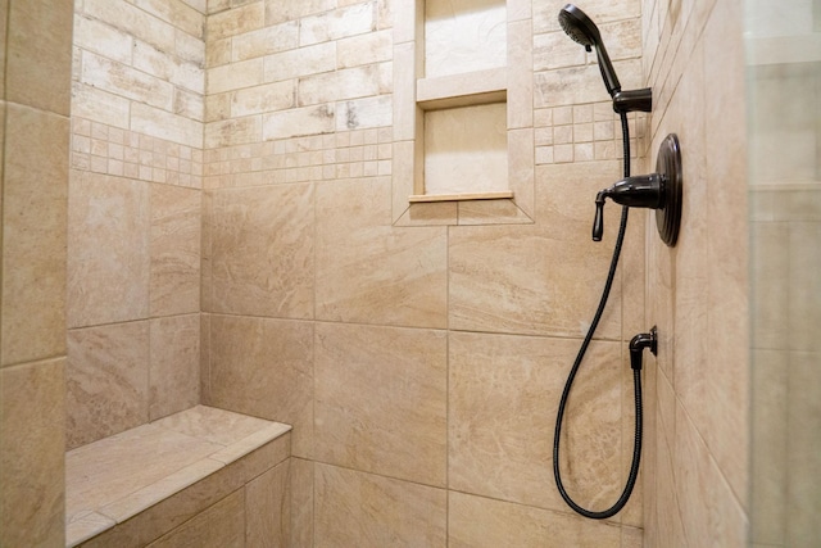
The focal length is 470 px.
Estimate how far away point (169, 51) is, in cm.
147.9
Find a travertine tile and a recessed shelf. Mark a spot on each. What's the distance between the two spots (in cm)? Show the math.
Travertine tile: at (527, 420), depth ≈ 114.5 cm
Recessed shelf: at (462, 89), depth ≈ 121.3 cm
Gap across the image ≈ 85.1 cm
Depth gap = 121.3 - 114.5 = 6.8 cm
Total distance = sqrt(gap across the image^2 + depth gap^2) = sqrt(85.1^2 + 6.8^2) = 85.4 cm
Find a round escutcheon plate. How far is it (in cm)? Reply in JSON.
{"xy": [670, 189], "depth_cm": 66.5}
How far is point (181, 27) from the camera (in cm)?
150.9
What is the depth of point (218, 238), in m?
1.553
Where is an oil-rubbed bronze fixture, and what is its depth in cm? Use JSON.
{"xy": [651, 193], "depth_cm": 70.2}
